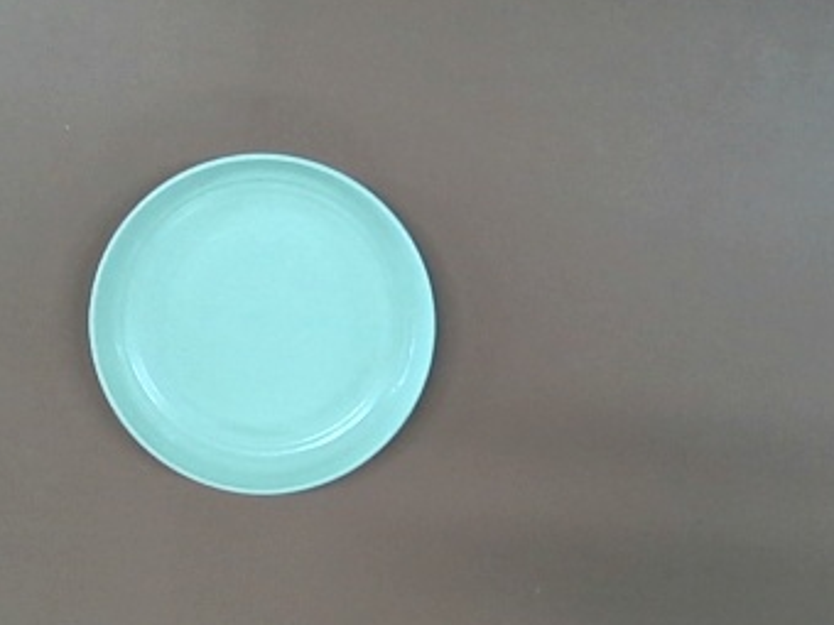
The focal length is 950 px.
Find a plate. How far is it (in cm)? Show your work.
Position in the image: (263, 310)
Edge pixels: (89, 324), (435, 324)
Size in pixels = 435 − 89 = 346 px
Real size ≈ 19.9 cm
Depth = focal length × real size / size in pixels = 950 × 19.9 / 346 = 54.6 cm
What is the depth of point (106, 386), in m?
0.56
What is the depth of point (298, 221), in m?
0.55
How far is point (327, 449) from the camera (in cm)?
57.4
